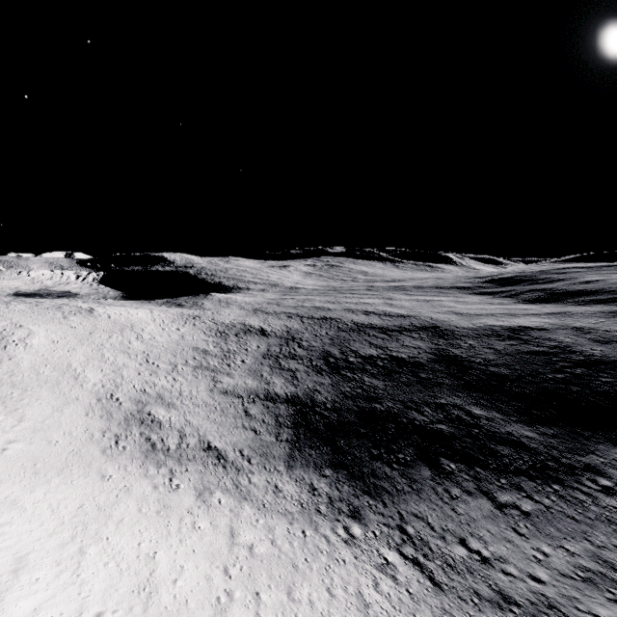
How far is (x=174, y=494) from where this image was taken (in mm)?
28469

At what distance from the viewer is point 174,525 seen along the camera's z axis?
80.3 feet

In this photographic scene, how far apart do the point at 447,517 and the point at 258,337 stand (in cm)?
5109

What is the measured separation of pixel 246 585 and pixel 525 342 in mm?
63202

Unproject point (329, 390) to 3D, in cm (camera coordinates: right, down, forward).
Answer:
(333, 1325, 4959)

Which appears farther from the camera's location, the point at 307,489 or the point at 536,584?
the point at 307,489

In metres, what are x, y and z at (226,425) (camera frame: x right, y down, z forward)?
(-10.64, 15.12, 39.81)

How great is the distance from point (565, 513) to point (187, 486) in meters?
33.1

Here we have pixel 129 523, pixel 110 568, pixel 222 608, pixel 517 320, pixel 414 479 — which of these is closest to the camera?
pixel 222 608

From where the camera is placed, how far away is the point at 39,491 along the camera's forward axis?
79.8 feet

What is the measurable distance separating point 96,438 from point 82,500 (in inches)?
356

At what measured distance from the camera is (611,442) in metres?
32.9

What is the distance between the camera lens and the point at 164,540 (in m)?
22.7

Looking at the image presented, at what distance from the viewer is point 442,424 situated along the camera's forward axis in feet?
129

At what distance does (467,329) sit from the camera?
7388cm

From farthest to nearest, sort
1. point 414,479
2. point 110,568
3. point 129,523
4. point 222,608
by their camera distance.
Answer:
point 414,479 → point 129,523 → point 110,568 → point 222,608

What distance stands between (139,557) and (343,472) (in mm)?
19950

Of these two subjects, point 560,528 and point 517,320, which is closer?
point 560,528

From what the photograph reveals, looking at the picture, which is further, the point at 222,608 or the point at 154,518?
the point at 154,518

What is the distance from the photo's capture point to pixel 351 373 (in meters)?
54.8

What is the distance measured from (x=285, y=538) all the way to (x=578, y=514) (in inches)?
939

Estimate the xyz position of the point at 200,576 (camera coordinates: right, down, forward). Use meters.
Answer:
(-7.03, 17.33, 19.98)

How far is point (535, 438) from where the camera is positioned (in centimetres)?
3516
